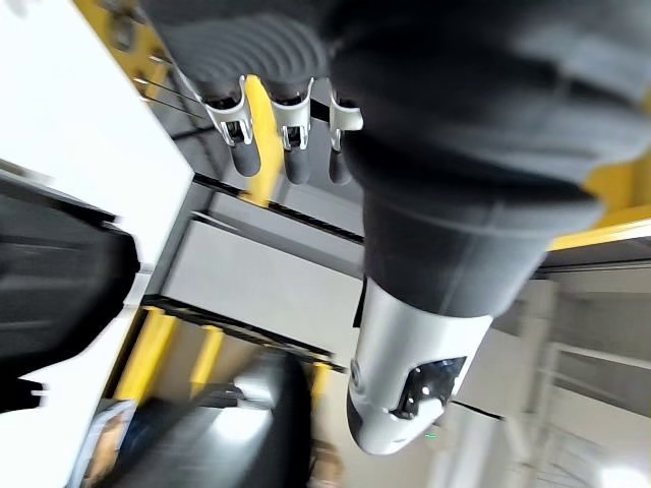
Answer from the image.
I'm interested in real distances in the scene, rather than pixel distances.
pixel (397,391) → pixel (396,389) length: 0.1 cm
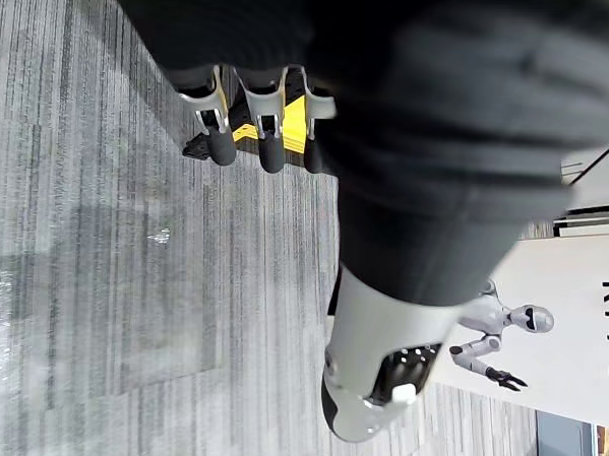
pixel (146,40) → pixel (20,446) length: 66.8 cm
